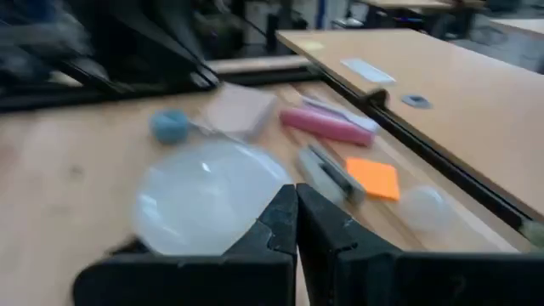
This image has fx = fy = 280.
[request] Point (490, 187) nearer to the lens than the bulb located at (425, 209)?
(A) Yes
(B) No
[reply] (B)
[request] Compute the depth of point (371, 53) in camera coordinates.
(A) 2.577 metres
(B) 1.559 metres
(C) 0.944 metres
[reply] (C)
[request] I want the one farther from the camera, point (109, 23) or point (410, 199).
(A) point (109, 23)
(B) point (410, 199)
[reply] (B)
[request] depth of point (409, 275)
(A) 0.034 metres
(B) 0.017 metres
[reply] (A)
